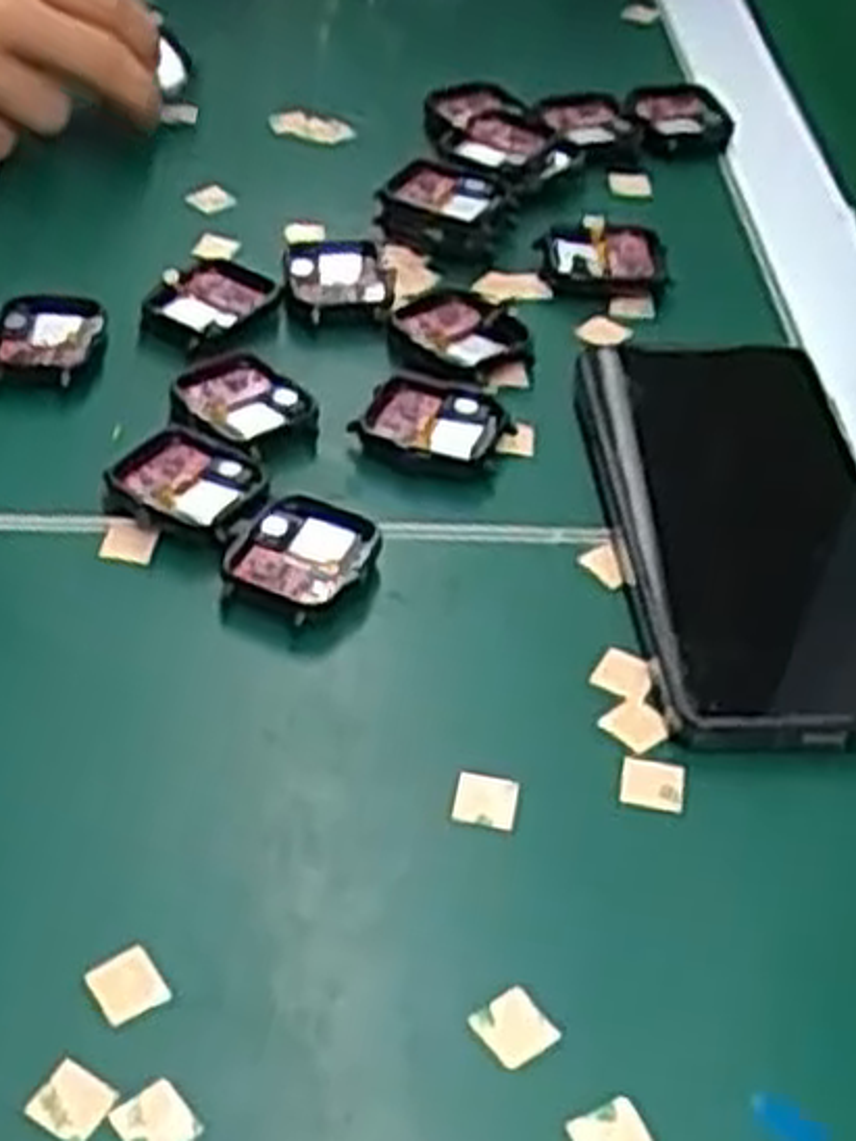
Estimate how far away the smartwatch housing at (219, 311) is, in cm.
55.4
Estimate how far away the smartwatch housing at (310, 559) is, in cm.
45.9
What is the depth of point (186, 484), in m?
0.475
